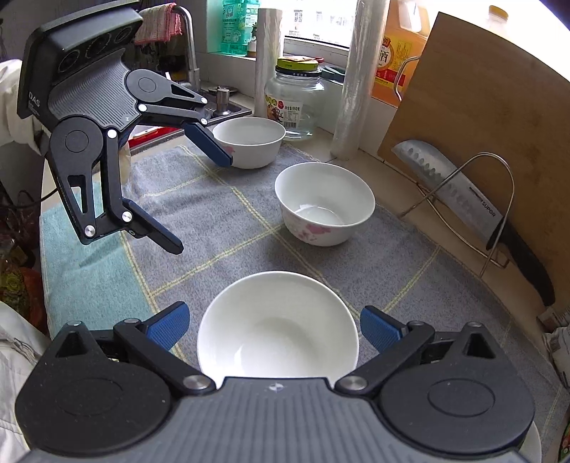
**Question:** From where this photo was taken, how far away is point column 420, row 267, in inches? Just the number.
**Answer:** 11.1

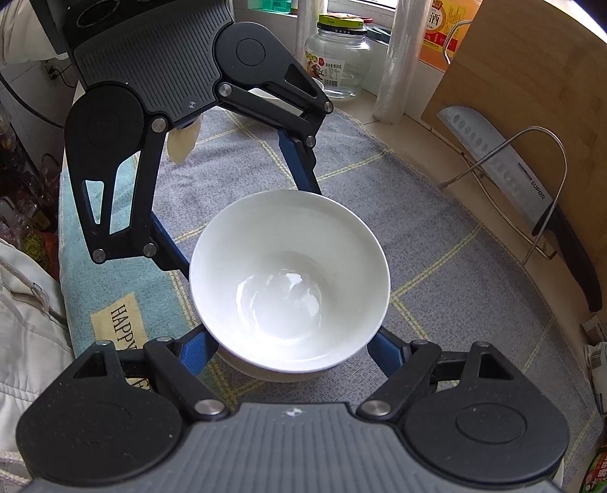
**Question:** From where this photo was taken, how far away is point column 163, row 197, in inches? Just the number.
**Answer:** 11.1

